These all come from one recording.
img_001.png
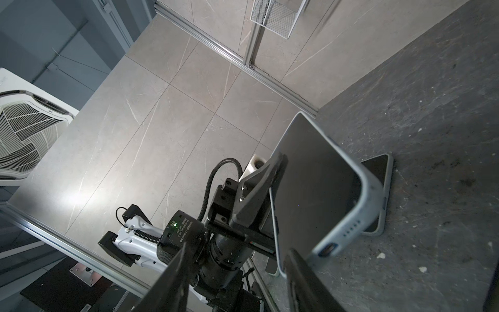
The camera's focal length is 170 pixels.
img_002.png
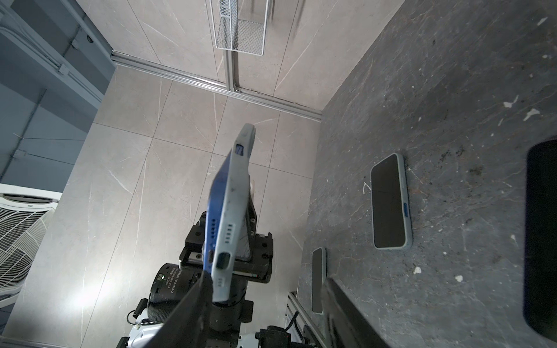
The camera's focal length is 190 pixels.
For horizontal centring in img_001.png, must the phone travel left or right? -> Left
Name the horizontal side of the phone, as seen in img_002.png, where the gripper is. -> Left
